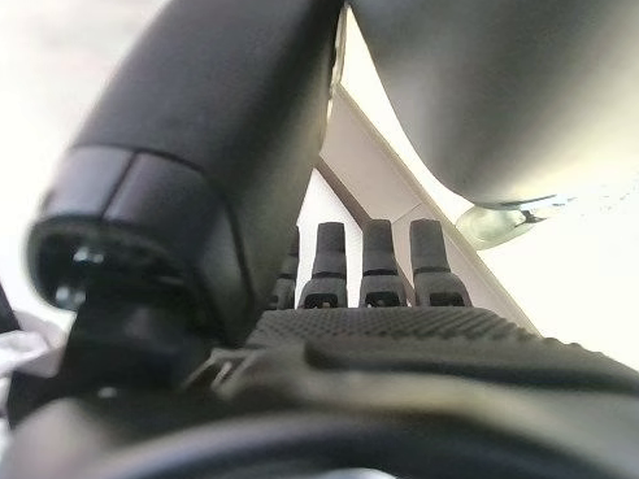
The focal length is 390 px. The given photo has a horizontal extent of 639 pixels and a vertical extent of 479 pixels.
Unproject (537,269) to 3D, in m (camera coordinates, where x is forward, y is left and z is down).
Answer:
(0.558, -0.305, 0.041)

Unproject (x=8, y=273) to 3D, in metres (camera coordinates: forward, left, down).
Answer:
(0.378, 0.298, 0.032)

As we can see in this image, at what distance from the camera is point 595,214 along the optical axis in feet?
1.710

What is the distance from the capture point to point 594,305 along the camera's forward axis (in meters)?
0.535

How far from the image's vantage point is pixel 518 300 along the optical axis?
0.573m

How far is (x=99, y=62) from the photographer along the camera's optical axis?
41.2 cm

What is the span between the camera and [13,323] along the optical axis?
372 mm

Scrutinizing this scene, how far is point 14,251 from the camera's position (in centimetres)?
37.7

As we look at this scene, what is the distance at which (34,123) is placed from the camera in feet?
1.273

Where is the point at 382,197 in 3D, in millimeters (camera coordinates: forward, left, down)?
(515, -84, -56)

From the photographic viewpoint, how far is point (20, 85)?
0.399 meters

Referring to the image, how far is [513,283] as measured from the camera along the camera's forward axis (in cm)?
57.3

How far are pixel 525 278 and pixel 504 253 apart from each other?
0.142 ft
